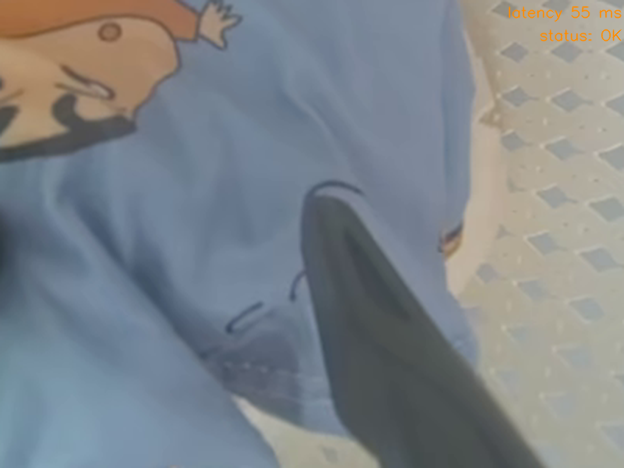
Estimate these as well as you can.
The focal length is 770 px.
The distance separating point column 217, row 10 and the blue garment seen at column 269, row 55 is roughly 10mm.
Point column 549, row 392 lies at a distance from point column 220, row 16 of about 133mm.
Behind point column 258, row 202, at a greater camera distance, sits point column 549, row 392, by 94mm.
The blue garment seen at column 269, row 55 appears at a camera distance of 106mm.
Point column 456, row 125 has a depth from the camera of 137mm.
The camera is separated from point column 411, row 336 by 82mm.
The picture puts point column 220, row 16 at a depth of 103mm.
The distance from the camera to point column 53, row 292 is 96mm.
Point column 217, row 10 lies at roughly 103mm from the camera.
